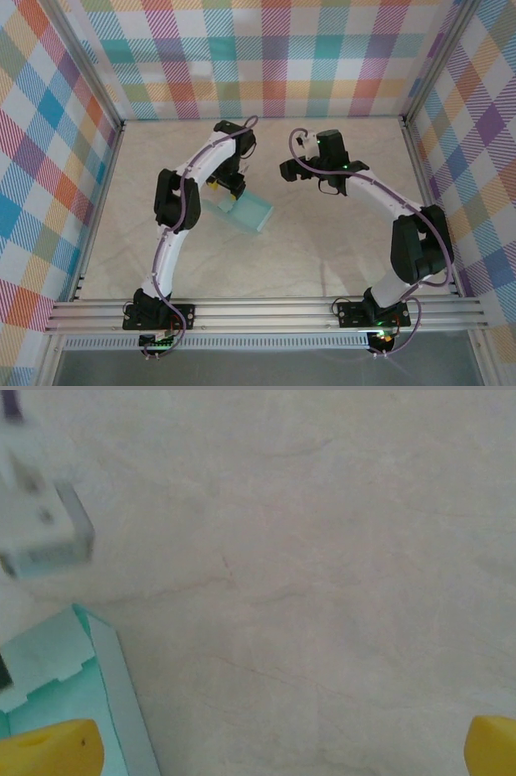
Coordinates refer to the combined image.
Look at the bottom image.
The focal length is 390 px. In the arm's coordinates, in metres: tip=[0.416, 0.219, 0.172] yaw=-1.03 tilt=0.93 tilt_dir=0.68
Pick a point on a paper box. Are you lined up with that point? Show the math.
Paper box: at (83, 700)
Going straight down, the gripper lands at: (331, 764)
Offset right in the image ≈ -0.175 m
Offset up in the image ≈ 0.044 m
Image right, in the arm's axes = (cos(yaw), sin(yaw)) = (cos(-1.03), sin(-1.03)) = (0.515, -0.857)
Image up, in the arm's axes = (-sin(yaw), cos(yaw)) = (0.857, 0.515)
Move = offset right × image right + offset up × image up = -0.175 × (0.515, -0.857) + 0.044 × (0.857, 0.515) = (-0.052, 0.173) m
Goal = tip + move = (0.416, 0.219) + (-0.052, 0.173) = (0.364, 0.392) m
Length of the move = √((-0.052)² + 0.173²) = 0.181 m
Lined up (within 0.02 m)? 0.181 ≥ 0.02, so no
